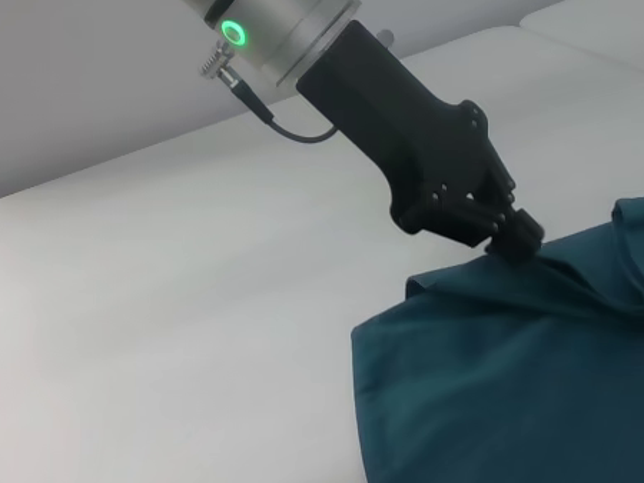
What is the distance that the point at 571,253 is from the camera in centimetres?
49.0

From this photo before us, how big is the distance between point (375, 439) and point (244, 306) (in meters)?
0.167

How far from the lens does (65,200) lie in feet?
2.531

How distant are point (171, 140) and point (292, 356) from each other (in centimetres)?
40.4

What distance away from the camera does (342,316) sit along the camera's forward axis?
0.513m

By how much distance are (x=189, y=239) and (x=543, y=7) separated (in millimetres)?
497

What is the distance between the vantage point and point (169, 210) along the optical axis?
0.704 metres

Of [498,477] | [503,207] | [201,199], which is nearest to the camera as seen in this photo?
[498,477]

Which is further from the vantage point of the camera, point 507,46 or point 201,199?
point 507,46

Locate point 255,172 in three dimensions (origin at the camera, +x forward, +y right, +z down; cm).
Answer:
(72.7, -5.6, -5.8)

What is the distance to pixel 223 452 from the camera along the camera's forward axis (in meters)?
0.440

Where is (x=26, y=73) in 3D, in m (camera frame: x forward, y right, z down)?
(0.789, -0.262, -0.150)

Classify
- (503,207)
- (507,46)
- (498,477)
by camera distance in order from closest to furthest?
(498,477) < (503,207) < (507,46)

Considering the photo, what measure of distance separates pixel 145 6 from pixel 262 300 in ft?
1.226

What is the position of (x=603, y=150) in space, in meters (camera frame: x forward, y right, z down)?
(0.604, 0.199, -0.064)

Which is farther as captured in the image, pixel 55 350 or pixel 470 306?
pixel 55 350

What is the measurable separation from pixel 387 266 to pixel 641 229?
0.155 meters

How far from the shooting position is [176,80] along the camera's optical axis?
0.839 metres

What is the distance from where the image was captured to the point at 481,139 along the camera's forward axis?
0.426m

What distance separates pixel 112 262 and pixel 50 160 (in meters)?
0.224

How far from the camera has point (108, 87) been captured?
0.818 m

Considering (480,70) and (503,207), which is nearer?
(503,207)

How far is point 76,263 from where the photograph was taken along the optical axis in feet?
2.172
